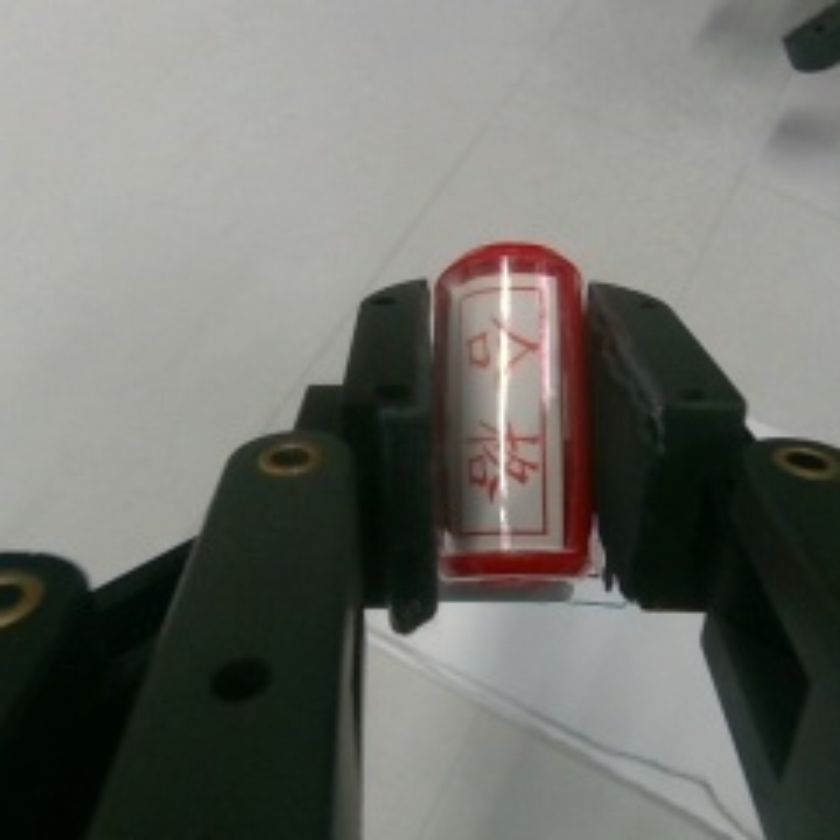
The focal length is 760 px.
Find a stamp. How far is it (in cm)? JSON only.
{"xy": [509, 428], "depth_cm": 10.3}
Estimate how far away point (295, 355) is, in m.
0.24
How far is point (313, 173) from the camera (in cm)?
27.0
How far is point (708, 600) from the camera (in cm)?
8.8
